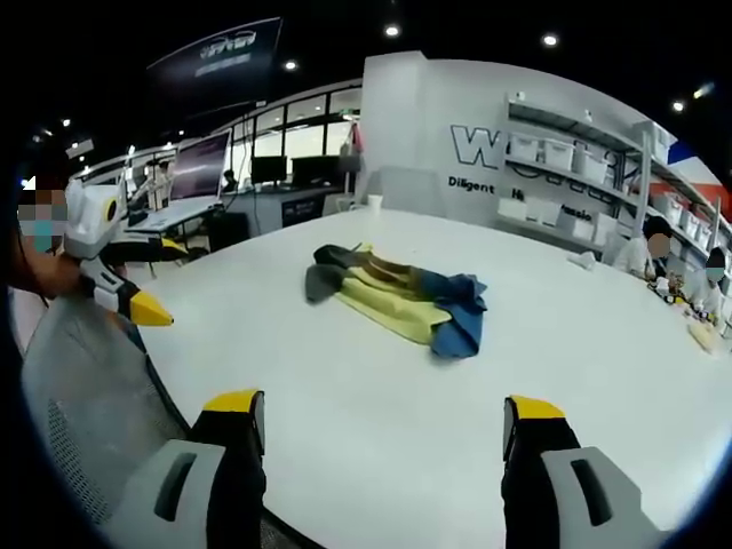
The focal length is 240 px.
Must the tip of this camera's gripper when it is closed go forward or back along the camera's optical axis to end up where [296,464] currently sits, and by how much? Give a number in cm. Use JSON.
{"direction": "forward", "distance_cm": 2.3}

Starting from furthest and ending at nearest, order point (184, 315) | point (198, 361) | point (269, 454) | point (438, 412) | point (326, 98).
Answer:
point (326, 98), point (184, 315), point (198, 361), point (438, 412), point (269, 454)

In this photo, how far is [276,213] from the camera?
2.092 m

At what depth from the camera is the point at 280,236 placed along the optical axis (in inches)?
28.07

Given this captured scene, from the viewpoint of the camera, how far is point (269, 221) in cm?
216.5

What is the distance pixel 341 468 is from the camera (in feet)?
0.504

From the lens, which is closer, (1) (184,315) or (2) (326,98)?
(1) (184,315)

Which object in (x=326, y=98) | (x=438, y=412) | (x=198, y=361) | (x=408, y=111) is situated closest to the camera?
(x=438, y=412)

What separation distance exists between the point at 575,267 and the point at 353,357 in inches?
34.24

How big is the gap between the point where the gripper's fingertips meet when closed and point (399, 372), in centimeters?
13.9

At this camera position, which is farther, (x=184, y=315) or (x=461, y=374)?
(x=184, y=315)

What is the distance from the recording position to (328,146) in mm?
3396

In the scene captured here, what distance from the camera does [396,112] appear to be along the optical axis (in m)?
2.228

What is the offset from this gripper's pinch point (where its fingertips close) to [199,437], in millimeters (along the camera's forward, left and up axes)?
(-72, 76, 1)

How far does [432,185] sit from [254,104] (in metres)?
1.192

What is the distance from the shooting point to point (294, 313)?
347mm

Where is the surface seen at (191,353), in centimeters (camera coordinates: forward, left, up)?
(24.0, 24.8, -8.9)

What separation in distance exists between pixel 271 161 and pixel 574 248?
369.7cm

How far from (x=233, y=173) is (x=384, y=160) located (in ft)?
11.553

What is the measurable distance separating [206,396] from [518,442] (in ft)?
0.904

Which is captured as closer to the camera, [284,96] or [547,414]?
[547,414]

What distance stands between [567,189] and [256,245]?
113.18 inches

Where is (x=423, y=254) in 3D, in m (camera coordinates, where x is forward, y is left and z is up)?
(0.618, -0.115, 0.082)

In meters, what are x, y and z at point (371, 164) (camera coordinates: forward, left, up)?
(2.574, 0.097, 1.424)

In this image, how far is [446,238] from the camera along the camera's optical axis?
2.591ft

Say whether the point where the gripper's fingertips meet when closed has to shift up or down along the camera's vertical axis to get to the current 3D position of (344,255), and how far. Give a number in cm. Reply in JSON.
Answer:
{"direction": "up", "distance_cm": 11.3}

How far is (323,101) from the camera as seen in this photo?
10.194 ft
